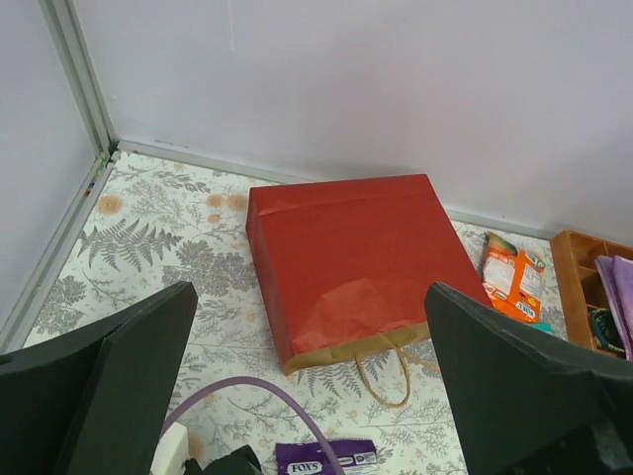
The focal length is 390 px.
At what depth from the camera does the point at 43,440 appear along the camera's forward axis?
68 millimetres

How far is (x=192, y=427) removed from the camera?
0.504 meters

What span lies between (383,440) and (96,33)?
2.363 feet

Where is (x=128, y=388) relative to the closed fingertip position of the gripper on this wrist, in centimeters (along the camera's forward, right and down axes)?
(-5.1, -4.5, 1.9)

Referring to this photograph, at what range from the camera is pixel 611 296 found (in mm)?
694

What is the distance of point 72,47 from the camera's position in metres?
0.556

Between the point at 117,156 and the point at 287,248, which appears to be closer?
the point at 287,248

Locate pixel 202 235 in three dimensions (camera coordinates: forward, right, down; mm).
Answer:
(655, -199, -14)

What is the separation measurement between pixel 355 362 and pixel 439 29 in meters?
0.491

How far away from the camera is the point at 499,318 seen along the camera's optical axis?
0.105 m

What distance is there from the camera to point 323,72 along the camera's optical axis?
57.8 cm

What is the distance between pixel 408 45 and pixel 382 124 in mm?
142

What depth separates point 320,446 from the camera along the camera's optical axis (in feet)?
1.703

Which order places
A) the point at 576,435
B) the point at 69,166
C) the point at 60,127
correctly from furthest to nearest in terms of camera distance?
the point at 69,166
the point at 60,127
the point at 576,435

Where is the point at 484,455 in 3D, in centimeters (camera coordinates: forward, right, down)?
(10.2, 4.4, 5.7)

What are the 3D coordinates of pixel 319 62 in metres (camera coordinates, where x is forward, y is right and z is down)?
(0.564, 0.002, -0.266)

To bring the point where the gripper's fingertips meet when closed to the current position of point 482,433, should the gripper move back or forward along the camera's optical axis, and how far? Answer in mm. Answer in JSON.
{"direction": "back", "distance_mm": 46}

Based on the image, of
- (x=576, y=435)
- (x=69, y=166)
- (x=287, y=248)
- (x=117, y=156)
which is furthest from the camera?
(x=117, y=156)

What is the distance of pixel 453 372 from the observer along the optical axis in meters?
0.124

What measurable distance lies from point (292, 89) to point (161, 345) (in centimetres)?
55.9

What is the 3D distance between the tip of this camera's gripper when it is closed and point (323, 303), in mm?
359

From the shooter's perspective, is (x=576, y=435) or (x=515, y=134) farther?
(x=515, y=134)

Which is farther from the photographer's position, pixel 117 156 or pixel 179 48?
pixel 117 156

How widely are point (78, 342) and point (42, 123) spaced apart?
59.8 centimetres

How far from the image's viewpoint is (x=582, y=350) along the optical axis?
0.276 feet

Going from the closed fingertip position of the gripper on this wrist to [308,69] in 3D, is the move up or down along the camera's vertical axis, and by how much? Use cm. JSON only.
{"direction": "up", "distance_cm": 27.9}

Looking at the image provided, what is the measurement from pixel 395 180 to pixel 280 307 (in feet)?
0.992
